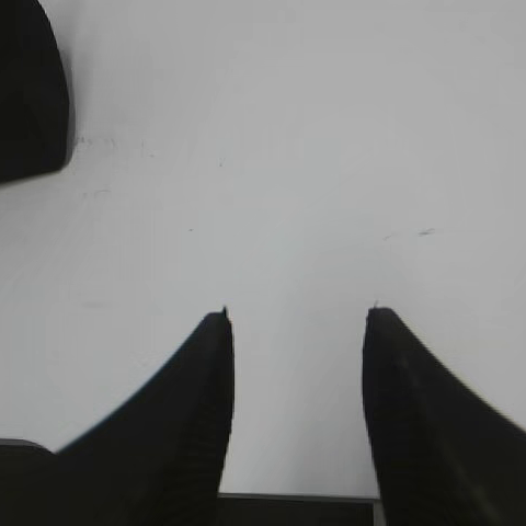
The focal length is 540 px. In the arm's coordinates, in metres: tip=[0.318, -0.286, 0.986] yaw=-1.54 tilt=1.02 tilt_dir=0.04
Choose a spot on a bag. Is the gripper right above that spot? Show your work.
Bag: pixel (2, 89)
Going straight down, the gripper lands at: (300, 497)
Gap right in the picture ≈ -0.179 m
Gap up in the picture ≈ 0.219 m
Picture right, in the arm's axes = (cos(yaw), sin(yaw)) = (cos(-1.54), sin(-1.54)) = (0.031, -1.000)
Picture up, in the arm's axes = (-sin(yaw), cos(yaw)) = (1.000, 0.031)
Move = gap right · picture right + gap up · picture up = -0.179 · (0.031, -1.000) + 0.219 · (1.000, 0.031) = (0.213, 0.186) m
Goal = tip + move = (0.318, -0.286) + (0.213, 0.186) = (0.531, -0.100) m
Distance to move = √(0.213² + 0.186²) = 0.283 m
Lined up (within 0.02 m)? 0.283 ≥ 0.02, so no
